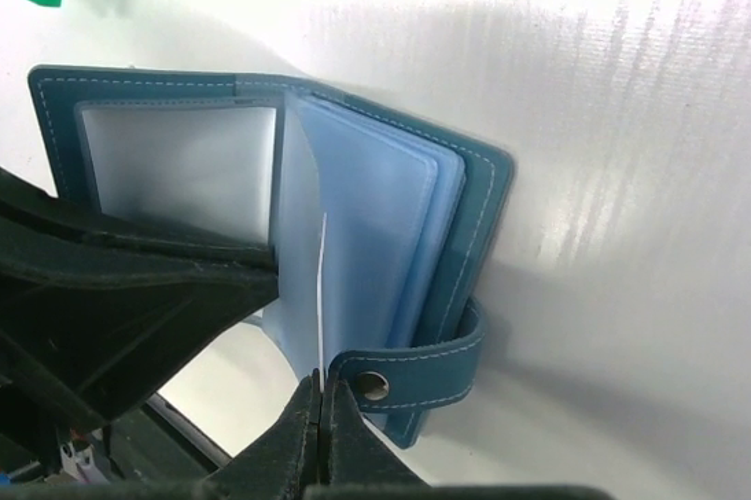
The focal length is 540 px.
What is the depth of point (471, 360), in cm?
14.8
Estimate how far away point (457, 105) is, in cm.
14.4
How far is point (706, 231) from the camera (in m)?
0.114
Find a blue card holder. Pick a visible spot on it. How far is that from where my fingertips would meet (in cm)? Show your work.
Where the fingertips would meet: pixel (326, 389), depth ≈ 14.9 cm
Blue card holder: pixel (291, 166), depth ≈ 18.2 cm
Ahead = object depth - fingertip depth = 18.2 - 14.9 = 3.3 cm
Right of the fingertips ≈ -1.3 cm
Down from the fingertips ≈ -7.0 cm
Distance = √(ahead² + right² + down²) = √(3.3² + (-1.3)² + (-7.0)²) = 7.8 cm
